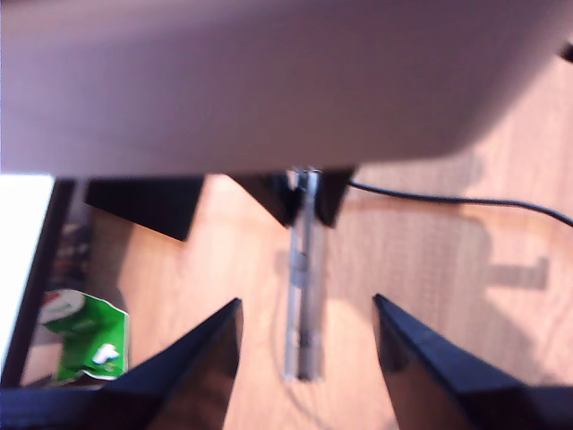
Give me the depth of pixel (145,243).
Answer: about 44.7 cm
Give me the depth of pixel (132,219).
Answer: about 45.1 cm
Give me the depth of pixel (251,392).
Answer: about 35.7 cm
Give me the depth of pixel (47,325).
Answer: about 47.6 cm
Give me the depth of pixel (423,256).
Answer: about 29.8 cm
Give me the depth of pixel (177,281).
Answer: about 41.6 cm
